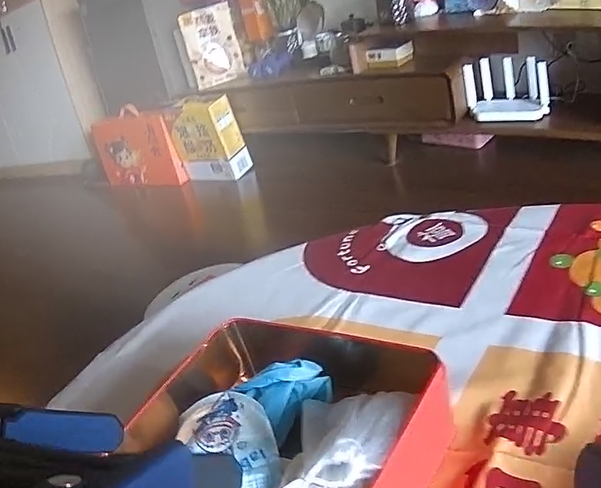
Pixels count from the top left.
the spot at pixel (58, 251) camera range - 2.24 m
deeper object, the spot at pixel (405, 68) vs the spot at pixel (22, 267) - The spot at pixel (22, 267)
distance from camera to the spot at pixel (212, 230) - 1.96 m
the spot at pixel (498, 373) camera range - 0.41 m
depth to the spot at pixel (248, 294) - 0.60 m
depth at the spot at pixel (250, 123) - 2.25 m
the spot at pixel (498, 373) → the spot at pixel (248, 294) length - 0.28 m
